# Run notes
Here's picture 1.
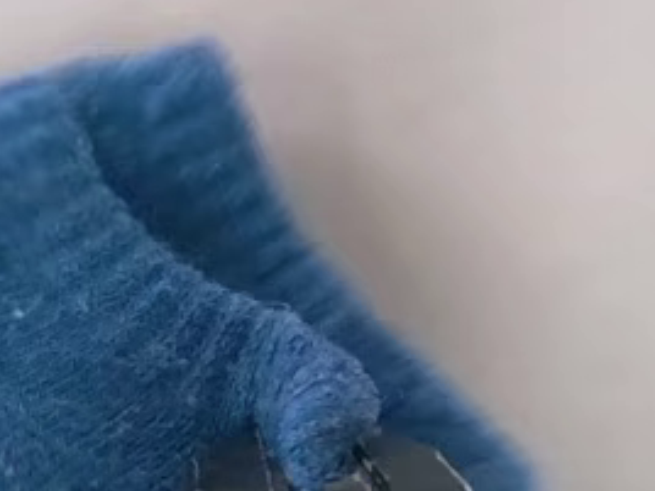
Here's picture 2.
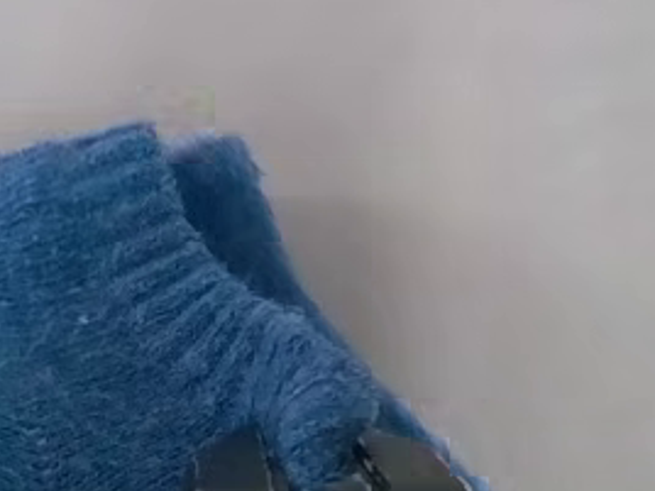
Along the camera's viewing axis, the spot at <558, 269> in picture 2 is 0.135 meters out.
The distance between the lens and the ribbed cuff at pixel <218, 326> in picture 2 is 0.102 meters.
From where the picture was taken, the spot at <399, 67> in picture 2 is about 0.152 meters away.
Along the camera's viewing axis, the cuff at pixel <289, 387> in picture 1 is 0.090 meters out.
